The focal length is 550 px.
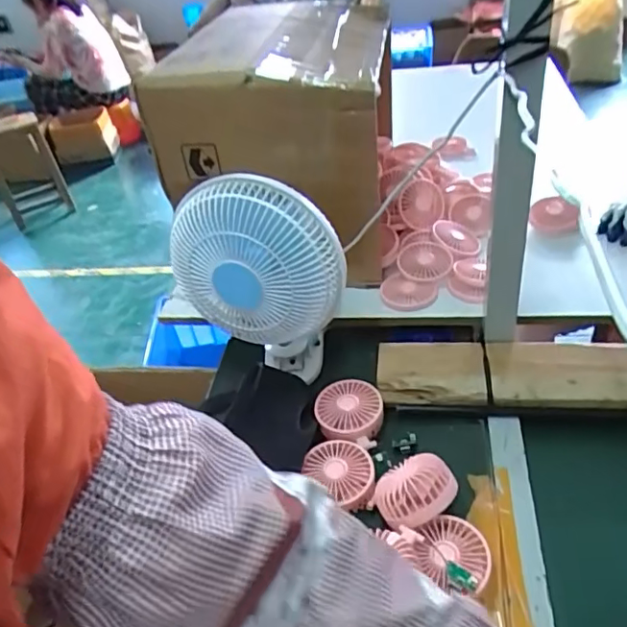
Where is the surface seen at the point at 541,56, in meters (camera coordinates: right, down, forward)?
(0.225, -0.255, 0.538)

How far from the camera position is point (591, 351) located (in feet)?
2.411

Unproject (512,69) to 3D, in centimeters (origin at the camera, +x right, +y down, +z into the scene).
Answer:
(19.4, -23.8, 53.1)

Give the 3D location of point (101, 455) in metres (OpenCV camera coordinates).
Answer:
(-0.091, 0.061, 0.238)

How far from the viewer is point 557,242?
968 millimetres

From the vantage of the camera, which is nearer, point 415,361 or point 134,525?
point 134,525

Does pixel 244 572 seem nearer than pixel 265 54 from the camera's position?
Yes

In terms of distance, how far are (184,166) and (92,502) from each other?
0.653 metres

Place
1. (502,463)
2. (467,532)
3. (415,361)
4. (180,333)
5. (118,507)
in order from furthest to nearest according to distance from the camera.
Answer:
1. (180,333)
2. (415,361)
3. (502,463)
4. (467,532)
5. (118,507)

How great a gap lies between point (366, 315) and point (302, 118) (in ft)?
1.018

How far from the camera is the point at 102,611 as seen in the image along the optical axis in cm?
24.9

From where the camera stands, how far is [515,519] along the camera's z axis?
2.009 ft

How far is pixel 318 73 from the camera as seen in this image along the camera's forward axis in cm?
77.1

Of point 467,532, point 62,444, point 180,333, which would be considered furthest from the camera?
point 180,333

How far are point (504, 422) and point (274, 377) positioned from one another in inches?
12.30

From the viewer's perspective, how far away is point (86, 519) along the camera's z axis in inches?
9.17

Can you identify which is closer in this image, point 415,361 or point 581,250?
point 415,361

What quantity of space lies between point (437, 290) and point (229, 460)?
0.652 meters

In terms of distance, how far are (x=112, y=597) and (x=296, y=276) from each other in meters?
0.416

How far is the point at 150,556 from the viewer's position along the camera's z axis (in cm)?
24.8

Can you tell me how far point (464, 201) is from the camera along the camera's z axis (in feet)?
3.475

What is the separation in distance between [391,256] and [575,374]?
34.6 cm

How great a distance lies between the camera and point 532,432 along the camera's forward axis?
27.57 inches
